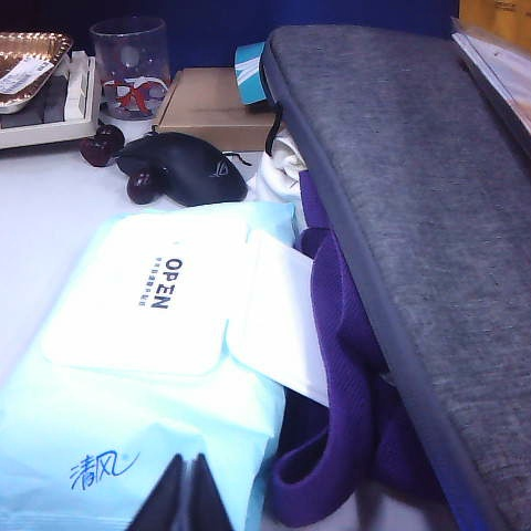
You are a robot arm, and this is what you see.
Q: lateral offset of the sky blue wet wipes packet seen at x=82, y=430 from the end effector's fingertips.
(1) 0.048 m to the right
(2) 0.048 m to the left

(2) 0.048 m to the left

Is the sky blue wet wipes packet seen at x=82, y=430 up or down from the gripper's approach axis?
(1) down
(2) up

(1) down

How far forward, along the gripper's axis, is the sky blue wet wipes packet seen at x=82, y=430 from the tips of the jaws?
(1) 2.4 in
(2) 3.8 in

(1) 2.4 in

